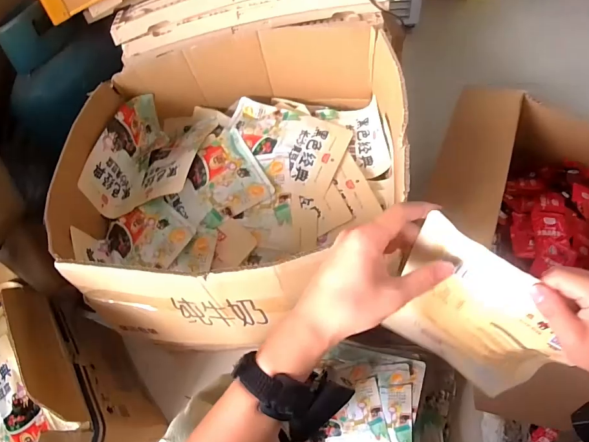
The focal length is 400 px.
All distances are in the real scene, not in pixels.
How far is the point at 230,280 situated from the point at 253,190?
0.316 meters

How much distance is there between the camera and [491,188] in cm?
65.2

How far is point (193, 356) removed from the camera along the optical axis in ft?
2.989

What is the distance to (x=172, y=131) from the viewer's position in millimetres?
952

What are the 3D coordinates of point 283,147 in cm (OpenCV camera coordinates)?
(-2.7, -15.2, 82.4)

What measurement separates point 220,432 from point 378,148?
66.0 cm

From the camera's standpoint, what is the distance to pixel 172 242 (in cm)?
71.9

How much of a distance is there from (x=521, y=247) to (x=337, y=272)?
22.73 inches

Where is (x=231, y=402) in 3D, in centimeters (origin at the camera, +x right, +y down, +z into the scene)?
(-5.5, 13.5, 28.1)

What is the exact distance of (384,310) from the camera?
0.288m

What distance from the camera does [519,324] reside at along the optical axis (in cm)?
30.2

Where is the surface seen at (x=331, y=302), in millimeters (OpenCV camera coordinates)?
(27, 60, 293)

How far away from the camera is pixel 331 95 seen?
2.885ft

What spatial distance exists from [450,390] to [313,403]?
0.565 meters

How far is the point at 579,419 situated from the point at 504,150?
21.64 inches

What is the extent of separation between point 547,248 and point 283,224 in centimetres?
52.9

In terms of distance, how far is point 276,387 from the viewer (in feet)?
0.910

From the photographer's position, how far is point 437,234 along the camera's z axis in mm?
318
